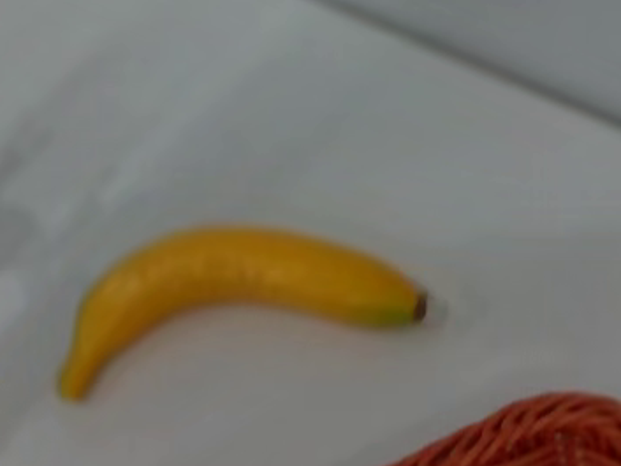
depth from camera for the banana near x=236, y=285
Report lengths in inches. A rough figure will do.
I'd estimate 20 inches.

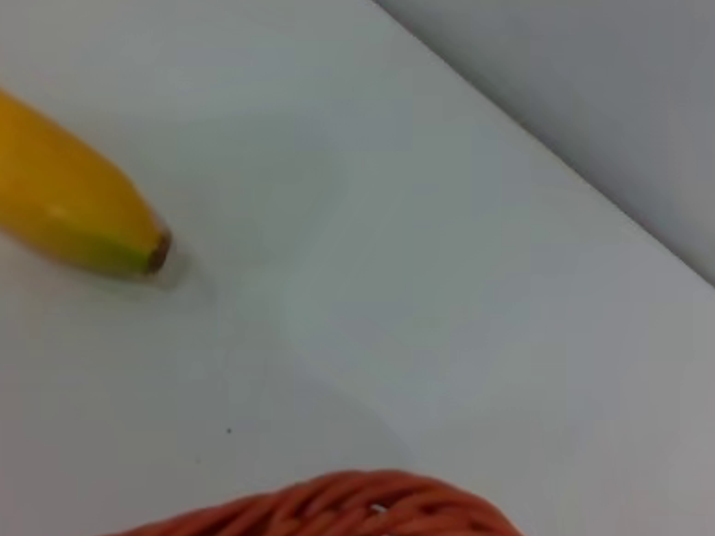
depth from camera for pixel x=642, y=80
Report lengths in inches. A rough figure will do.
I'd estimate 14 inches.

